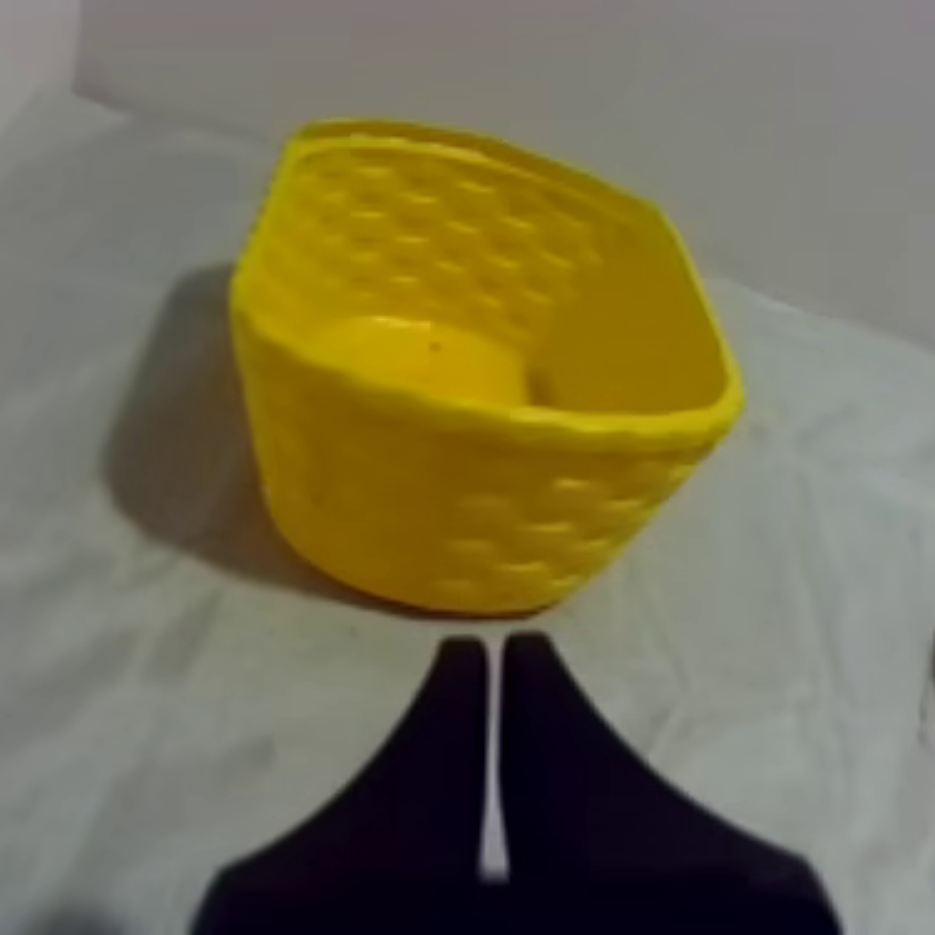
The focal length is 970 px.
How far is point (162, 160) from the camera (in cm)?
62.4
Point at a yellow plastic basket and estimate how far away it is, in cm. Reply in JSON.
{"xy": [560, 359], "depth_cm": 51.5}
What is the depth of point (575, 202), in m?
0.488
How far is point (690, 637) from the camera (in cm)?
41.0
